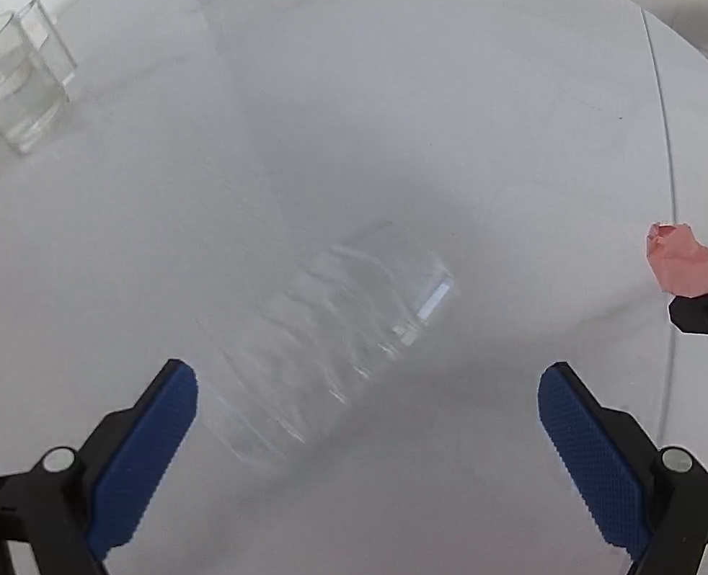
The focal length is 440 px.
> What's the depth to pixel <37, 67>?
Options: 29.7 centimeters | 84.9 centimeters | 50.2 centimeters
29.7 centimeters
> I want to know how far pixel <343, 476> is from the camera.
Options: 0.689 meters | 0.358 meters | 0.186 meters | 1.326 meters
0.186 meters
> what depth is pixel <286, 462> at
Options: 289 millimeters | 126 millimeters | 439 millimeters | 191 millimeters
191 millimeters
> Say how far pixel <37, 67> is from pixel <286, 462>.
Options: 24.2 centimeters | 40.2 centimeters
40.2 centimeters
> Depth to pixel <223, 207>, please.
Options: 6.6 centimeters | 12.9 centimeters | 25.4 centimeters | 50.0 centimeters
25.4 centimeters
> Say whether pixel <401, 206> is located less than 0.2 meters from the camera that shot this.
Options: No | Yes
No
